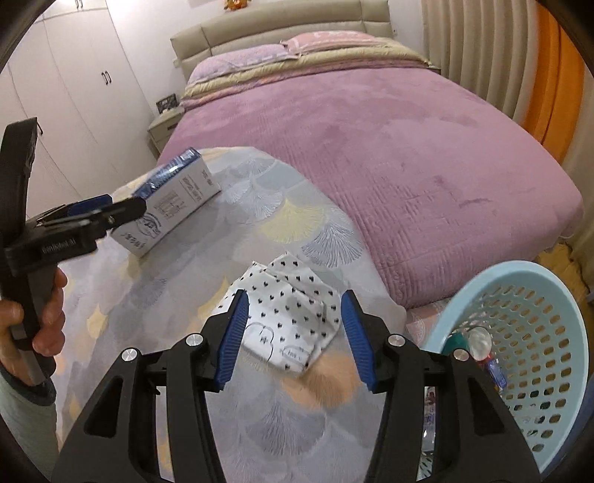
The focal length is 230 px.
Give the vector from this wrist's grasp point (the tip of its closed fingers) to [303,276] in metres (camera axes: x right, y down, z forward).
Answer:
(0.004, -0.010, 0.045)

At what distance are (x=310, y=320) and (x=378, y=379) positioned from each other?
0.096 meters

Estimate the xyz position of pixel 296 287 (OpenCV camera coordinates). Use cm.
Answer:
(-0.1, 3.4, 17.1)

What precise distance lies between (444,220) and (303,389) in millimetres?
418

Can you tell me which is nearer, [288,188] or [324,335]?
[324,335]

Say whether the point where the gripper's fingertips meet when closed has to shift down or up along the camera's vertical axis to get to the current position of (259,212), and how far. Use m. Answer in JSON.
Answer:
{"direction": "up", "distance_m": 0.064}

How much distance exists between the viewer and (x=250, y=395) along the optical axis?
0.132 metres

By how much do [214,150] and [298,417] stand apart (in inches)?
13.68

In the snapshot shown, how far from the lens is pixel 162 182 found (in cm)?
19.4

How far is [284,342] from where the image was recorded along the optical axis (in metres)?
0.151

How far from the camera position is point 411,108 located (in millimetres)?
688

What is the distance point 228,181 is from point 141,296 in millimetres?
164

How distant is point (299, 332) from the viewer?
153 millimetres

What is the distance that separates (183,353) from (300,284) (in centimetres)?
11.4

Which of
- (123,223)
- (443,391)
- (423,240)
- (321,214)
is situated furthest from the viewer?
(423,240)

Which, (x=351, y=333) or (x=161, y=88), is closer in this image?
(x=351, y=333)

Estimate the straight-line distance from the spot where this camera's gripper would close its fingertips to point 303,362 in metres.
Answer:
0.048

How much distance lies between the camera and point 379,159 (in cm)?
52.2

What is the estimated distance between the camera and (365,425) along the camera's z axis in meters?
0.108

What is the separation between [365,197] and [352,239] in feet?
0.993

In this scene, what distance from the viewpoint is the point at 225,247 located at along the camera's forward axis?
206 millimetres

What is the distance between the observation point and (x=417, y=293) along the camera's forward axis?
1.198 ft

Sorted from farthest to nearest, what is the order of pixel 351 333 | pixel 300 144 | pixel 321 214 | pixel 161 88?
1. pixel 161 88
2. pixel 300 144
3. pixel 321 214
4. pixel 351 333

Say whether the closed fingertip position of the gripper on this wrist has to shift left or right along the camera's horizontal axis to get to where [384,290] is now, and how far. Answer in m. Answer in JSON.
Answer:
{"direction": "right", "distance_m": 0.065}

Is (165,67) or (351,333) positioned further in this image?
(165,67)

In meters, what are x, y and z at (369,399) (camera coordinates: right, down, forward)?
(0.048, 0.103, 0.118)

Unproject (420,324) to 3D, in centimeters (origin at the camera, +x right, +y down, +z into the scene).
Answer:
(23.2, 15.7, 36.6)
